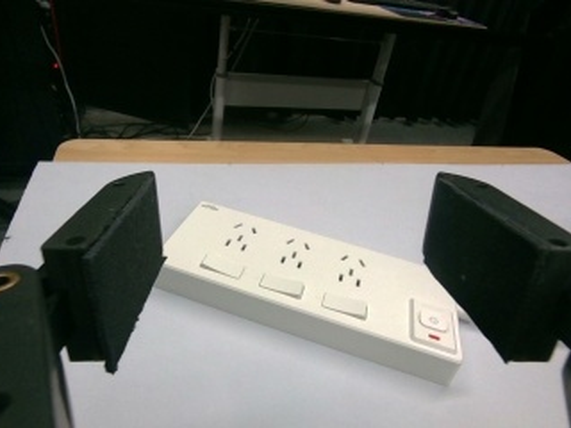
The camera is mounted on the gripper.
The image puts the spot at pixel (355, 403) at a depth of 23.5cm.
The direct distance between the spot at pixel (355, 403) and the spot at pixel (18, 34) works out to 131.8cm.
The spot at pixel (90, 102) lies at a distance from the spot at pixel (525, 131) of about 190.4cm.
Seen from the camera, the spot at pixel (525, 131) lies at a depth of 147.9cm.
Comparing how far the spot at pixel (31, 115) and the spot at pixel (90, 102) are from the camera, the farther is the spot at pixel (90, 102).
